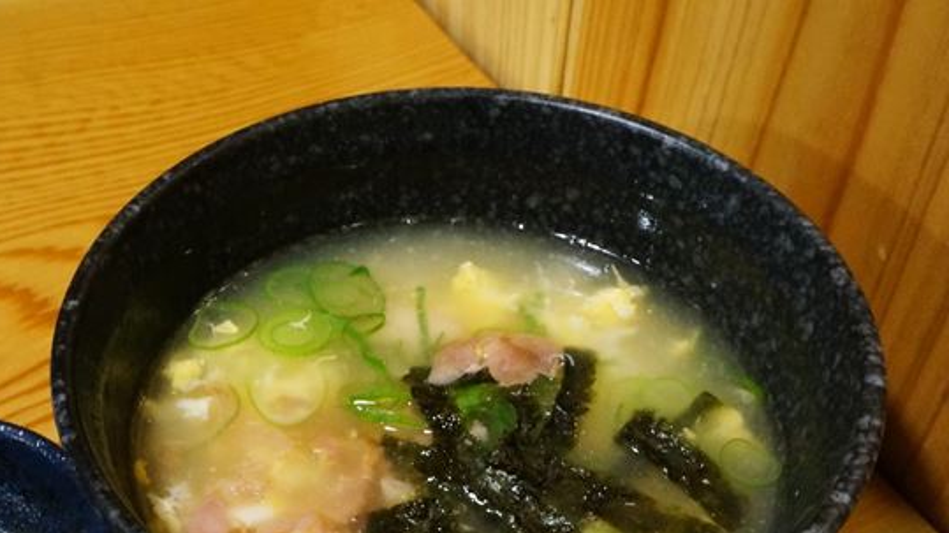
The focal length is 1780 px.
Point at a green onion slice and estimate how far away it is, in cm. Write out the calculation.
Pixel: (298, 331)
Edge pixels: (259, 336), (340, 326)
Span in pixels = √((340 - 259)² + (336 - 326)²) = 82 px
Actual span ≈ 1.9 cm
Distance = focal length × actual span / span in pixels = 1780 × 1.9 / 82 = 41.2 cm
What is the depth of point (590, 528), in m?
0.36
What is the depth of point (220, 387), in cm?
40.0
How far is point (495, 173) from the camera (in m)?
0.41
